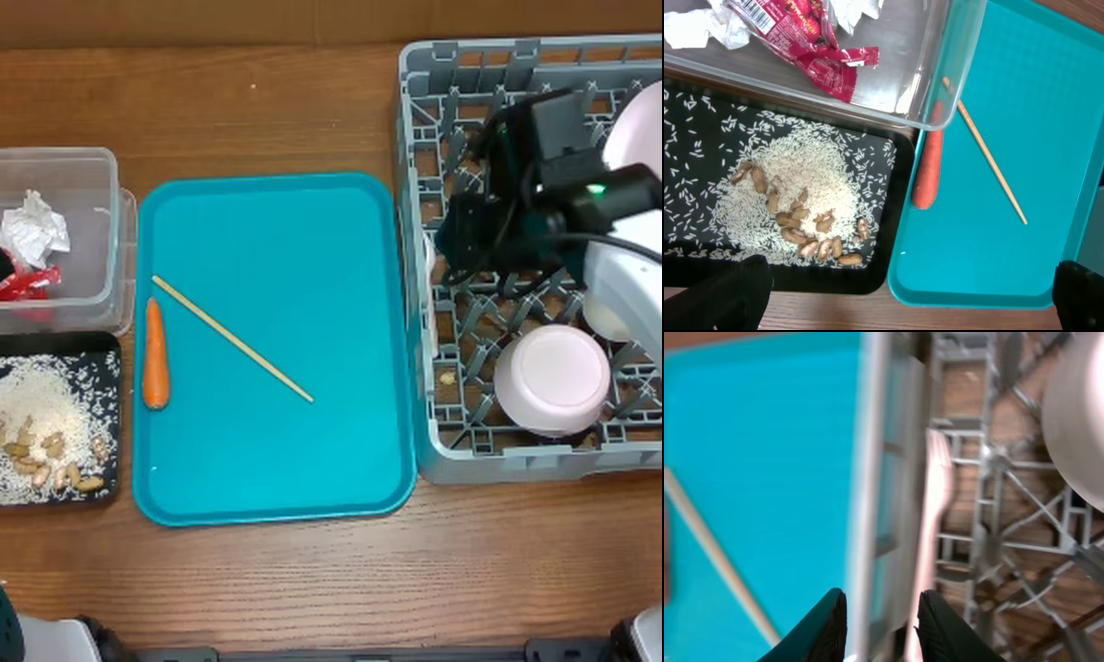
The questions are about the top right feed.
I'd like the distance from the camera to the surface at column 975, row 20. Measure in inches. 9.8
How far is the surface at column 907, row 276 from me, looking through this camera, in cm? 38.8
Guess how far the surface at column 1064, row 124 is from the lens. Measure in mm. 408
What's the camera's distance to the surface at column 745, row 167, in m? 0.322
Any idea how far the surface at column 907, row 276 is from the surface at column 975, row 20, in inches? 12.1
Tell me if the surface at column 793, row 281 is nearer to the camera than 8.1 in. nope
